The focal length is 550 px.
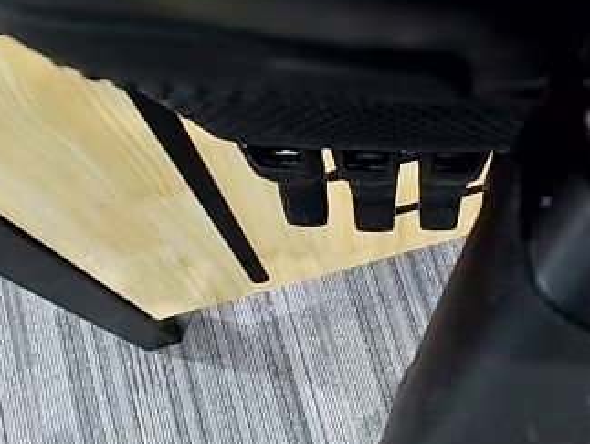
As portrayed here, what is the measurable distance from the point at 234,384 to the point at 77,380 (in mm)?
188

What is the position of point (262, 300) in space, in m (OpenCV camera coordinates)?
(-0.041, 0.101, 0.727)

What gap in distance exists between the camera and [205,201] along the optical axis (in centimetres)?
45.1

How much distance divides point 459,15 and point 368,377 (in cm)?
65.9

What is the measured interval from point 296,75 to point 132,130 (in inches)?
12.10

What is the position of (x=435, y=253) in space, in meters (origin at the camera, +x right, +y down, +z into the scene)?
(0.184, 0.039, 0.720)

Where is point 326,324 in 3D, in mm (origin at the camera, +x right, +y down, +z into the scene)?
(38, 129, 703)

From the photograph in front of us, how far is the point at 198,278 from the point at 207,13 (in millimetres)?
585

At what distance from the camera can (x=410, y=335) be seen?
683mm

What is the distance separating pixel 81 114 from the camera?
0.336 m

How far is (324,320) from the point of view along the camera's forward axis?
0.705 metres

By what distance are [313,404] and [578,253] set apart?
0.659 meters

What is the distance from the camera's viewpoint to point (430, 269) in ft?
2.335

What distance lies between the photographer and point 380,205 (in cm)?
14.1

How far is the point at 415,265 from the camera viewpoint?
0.717m

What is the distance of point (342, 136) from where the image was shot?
0.260ft

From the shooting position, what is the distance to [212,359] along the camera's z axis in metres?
0.710

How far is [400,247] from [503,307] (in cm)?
65.2
